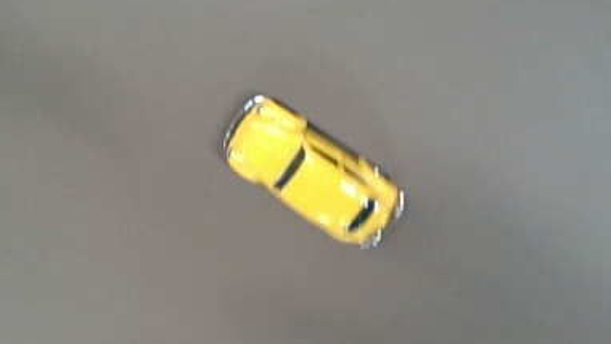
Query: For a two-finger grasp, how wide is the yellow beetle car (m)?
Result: Maybe 0.048 m.
